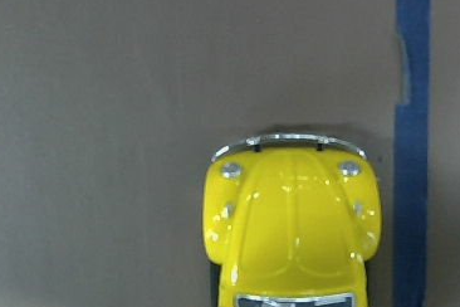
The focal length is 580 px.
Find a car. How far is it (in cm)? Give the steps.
Pixel: (292, 200)
Endpoints: (218, 290), (366, 290)
Apparent size = 366 - 218 = 148 px
Physical size ≈ 3.6 cm
Distance = focal length · physical size / apparent size = 580 · 3.6 / 148 = 14.1 cm
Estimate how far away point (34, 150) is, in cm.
17.4
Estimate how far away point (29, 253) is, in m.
0.18
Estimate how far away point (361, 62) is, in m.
0.17
